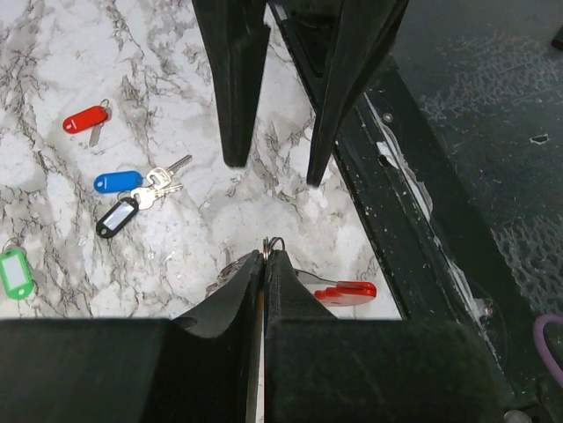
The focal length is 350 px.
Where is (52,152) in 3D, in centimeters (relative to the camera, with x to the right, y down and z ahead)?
(-24.9, -6.9, 36.5)

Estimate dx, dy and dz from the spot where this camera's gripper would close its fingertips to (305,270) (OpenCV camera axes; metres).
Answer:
(0.028, 0.035, 0.188)

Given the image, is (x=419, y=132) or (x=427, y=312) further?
(x=419, y=132)

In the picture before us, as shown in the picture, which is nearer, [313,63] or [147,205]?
[147,205]

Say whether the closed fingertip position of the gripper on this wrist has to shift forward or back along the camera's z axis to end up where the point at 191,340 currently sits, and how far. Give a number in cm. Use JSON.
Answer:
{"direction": "back", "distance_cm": 11.0}

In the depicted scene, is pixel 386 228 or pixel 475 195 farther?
pixel 475 195

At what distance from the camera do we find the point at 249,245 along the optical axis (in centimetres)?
34.5

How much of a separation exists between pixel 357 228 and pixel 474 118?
22.5 centimetres

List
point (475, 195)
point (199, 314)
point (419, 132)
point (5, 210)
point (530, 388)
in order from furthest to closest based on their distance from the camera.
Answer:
point (419, 132) → point (475, 195) → point (5, 210) → point (530, 388) → point (199, 314)

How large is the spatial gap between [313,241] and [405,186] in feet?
0.417

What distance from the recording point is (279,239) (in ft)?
1.105

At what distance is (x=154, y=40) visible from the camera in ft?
1.434

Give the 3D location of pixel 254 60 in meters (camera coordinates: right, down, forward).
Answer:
(-0.012, -0.062, 0.137)

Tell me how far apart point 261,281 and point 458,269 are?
308 millimetres

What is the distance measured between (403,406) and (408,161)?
1.317 feet

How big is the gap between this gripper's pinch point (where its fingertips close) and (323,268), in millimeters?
202

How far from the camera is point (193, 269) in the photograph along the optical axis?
331 millimetres

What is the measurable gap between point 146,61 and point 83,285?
276 millimetres

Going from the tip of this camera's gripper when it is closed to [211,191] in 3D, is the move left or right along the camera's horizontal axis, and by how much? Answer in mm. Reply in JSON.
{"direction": "left", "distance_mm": 70}

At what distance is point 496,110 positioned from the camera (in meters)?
0.442

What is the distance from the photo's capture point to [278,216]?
36.0cm

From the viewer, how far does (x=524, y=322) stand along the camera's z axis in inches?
13.28

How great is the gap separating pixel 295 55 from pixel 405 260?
29.4 centimetres

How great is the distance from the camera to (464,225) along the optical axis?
0.374 m

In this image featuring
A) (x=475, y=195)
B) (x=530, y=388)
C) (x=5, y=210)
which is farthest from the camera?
(x=475, y=195)

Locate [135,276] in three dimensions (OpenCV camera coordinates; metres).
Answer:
(-0.141, 0.056, 0.323)

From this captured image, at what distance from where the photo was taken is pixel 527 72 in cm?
47.3
